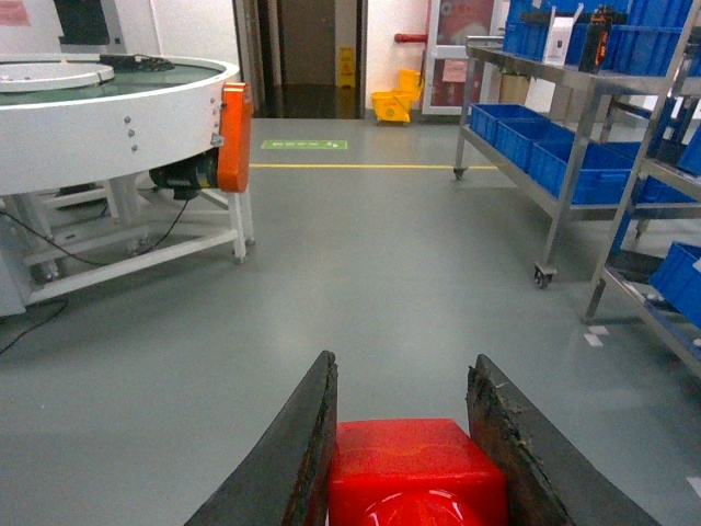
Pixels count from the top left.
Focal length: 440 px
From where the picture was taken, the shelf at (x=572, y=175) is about 1.75 m away.
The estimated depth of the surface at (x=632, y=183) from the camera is 1.50 m.
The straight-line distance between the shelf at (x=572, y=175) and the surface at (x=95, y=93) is 1.87 m.
